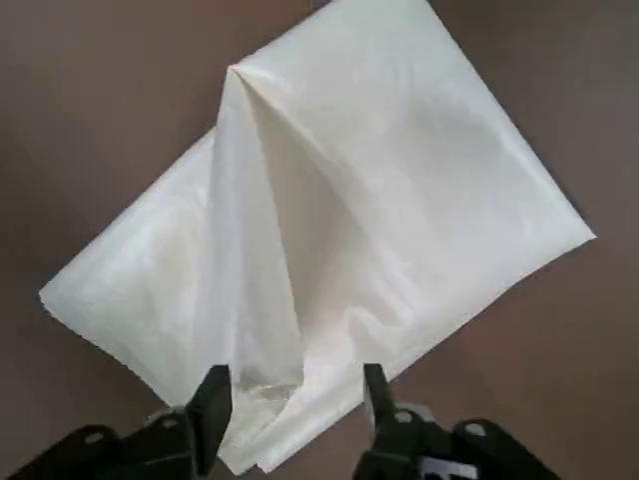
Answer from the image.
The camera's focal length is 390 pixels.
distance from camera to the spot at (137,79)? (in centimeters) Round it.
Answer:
29cm
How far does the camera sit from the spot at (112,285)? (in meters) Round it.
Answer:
0.31m
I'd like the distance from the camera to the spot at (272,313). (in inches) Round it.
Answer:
9in
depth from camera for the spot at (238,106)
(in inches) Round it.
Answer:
10in
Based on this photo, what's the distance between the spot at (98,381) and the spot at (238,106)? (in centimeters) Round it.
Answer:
26cm
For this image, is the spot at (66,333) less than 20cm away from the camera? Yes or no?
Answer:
no
